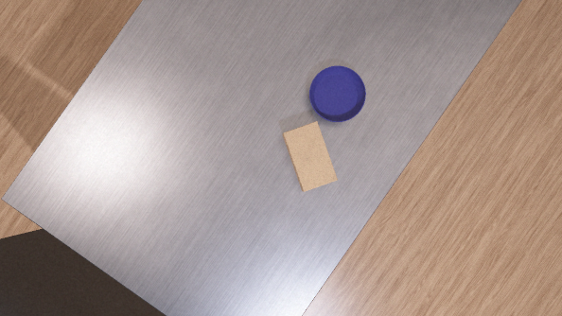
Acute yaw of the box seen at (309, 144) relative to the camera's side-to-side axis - 71°
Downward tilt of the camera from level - 86°
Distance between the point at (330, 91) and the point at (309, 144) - 11 cm
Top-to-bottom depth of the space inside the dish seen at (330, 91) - 2 cm
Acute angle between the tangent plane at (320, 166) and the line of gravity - 90°
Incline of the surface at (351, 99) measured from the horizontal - 1°
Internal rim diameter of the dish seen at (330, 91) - 10 cm
